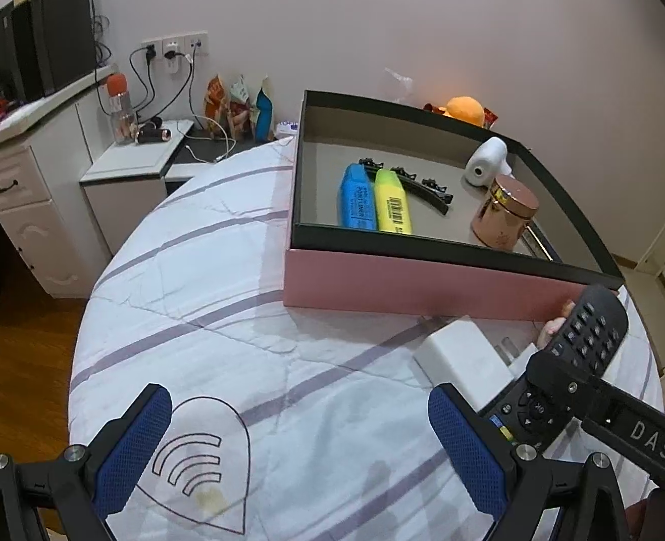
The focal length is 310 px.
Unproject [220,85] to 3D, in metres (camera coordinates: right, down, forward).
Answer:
(-0.352, -0.632, 0.868)

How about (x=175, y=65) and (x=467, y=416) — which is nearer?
(x=467, y=416)

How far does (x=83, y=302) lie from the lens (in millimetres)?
902

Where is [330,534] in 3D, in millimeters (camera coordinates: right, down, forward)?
(3, 113, 99)

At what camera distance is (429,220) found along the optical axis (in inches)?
10.11

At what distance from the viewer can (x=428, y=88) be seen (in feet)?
3.229

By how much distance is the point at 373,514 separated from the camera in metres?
0.108

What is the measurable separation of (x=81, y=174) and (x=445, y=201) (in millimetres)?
1020

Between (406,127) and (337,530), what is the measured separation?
1.202 ft

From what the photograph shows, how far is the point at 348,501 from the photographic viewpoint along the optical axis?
0.111 m

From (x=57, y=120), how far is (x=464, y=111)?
125.9 cm

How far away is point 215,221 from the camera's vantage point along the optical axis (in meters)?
0.217

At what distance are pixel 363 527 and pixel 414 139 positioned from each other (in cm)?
36.3

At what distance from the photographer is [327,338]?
0.169m

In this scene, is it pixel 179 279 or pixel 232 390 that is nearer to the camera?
pixel 232 390

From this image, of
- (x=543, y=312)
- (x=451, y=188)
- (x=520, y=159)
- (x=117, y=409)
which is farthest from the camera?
(x=520, y=159)

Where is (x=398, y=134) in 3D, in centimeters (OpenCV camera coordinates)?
(7.9, -15.7, 33.2)

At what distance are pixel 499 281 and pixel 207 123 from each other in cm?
108.1

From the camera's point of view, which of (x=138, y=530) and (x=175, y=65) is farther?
(x=175, y=65)

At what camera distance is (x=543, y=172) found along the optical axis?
0.294 metres

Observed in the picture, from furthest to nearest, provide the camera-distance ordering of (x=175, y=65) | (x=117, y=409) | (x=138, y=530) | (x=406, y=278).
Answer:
(x=175, y=65)
(x=406, y=278)
(x=117, y=409)
(x=138, y=530)

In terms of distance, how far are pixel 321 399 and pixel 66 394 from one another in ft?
3.425

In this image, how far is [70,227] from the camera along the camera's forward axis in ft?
2.278
